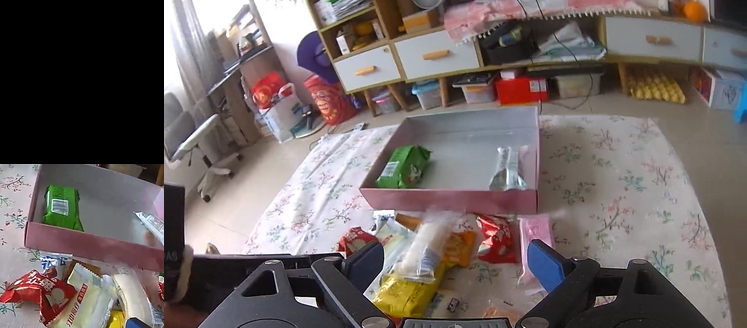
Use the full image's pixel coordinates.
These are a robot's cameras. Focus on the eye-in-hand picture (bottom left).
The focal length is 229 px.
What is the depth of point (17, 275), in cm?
26.3
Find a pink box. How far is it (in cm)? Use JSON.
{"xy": [100, 246], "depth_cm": 28.1}
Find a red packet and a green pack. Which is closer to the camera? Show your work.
Red packet: at (41, 287), depth ≈ 20.9 cm
Green pack: at (62, 208), depth ≈ 28.2 cm
Comparison: 20.9 < 28.2
Answer: red packet
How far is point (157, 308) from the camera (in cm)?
27.4
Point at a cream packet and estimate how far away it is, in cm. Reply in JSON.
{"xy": [85, 304], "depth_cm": 22.9}
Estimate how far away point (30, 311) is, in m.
0.237
